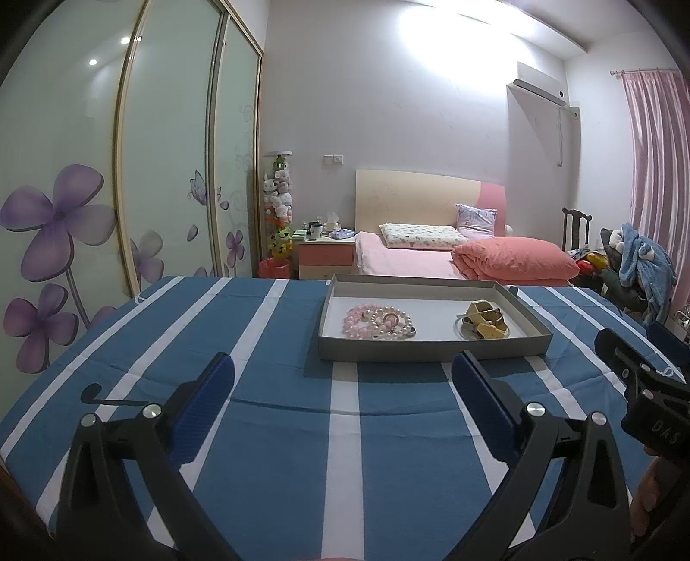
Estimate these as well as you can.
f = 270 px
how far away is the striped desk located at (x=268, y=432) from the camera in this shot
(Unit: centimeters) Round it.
20 centimeters
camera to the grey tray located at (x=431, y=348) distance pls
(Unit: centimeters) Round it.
29 centimeters
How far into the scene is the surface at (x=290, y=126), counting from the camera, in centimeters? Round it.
201 centimeters
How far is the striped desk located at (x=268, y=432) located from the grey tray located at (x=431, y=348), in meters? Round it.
0.20 meters
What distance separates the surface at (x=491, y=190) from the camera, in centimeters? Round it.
213 centimeters
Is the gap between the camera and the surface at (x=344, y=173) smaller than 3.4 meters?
yes
